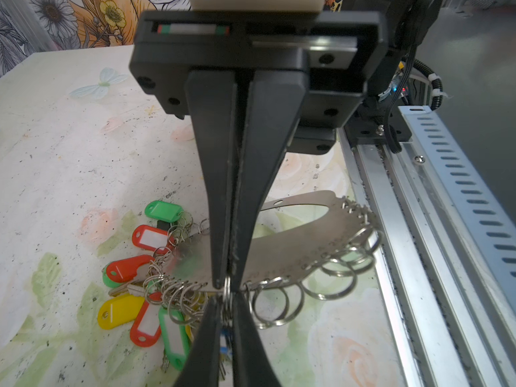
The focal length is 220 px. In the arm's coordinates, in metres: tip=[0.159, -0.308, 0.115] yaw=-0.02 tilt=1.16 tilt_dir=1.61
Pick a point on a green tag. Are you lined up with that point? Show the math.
Green tag: pixel (161, 210)
Going straight down, the gripper lands at: (243, 341)
Offset right in the image ≈ -0.076 m
Offset up in the image ≈ 0.103 m
Image right, in the arm's axes = (cos(yaw), sin(yaw)) = (cos(-0.02), sin(-0.02)) = (1.000, -0.020)
Image up, in the arm's axes = (-sin(yaw), cos(yaw)) = (0.020, 1.000)
Move = offset right × image right + offset up × image up = -0.076 × (1.000, -0.020) + 0.103 × (0.020, 1.000) = (-0.074, 0.105) m
New position = tip + move = (0.159, -0.308) + (-0.074, 0.105) = (0.085, -0.203) m
Length of the move = √((-0.074)² + 0.105²) = 0.128 m
Lined up (within 0.02 m)? 0.128 ≥ 0.02, so no
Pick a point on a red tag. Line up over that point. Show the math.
Red tag: pixel (145, 331)
Going straight down, the gripper lands at: (243, 341)
Offset right in the image ≈ -0.073 m
Offset up in the image ≈ 0.007 m
Image right, in the arm's axes = (cos(yaw), sin(yaw)) = (cos(-0.02), sin(-0.02)) = (1.000, -0.020)
Image up, in the arm's axes = (-sin(yaw), cos(yaw)) = (0.020, 1.000)
Move = offset right × image right + offset up × image up = -0.073 × (1.000, -0.020) + 0.007 × (0.020, 1.000) = (-0.073, 0.008) m
New position = tip + move = (0.159, -0.308) + (-0.073, 0.008) = (0.086, -0.300) m
Length of the move = √((-0.073)² + 0.008²) = 0.073 m
Already lined up (within 0.02 m)? 0.073 ≥ 0.02, so no
